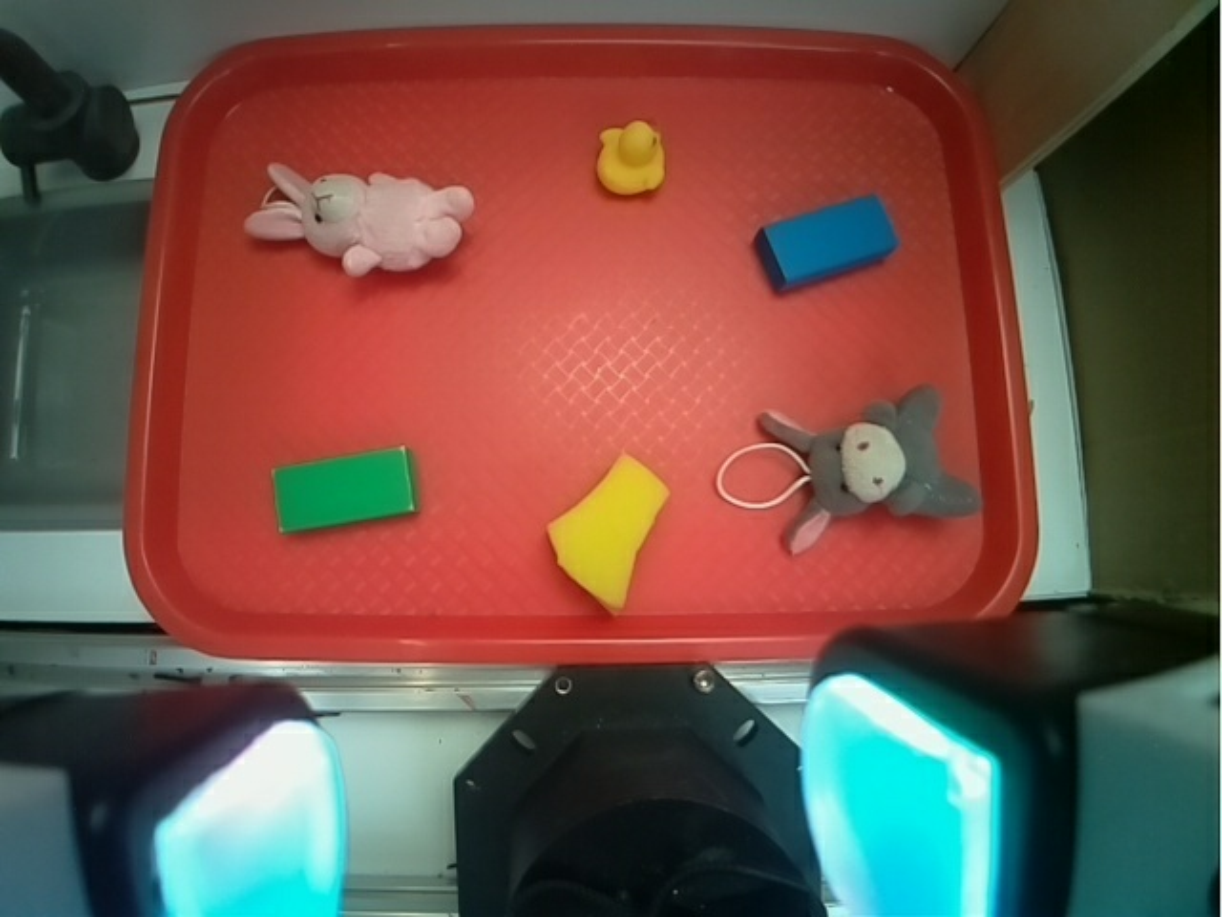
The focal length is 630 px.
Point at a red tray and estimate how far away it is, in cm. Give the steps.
Location: (571, 621)
Edges: (138, 345), (1018, 345)
Size in the image = 1018 - 138 = 880 px
Actual size ≈ 41.3 cm
Distance = focal length * actual size / size in the image = 630 * 41.3 / 880 = 29.6 cm
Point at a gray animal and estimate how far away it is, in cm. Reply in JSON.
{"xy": [869, 465], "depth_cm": 25.9}
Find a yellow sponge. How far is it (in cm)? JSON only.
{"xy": [611, 530], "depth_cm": 26.0}
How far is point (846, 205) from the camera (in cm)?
29.3
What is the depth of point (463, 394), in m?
0.292
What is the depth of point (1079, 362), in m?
0.300
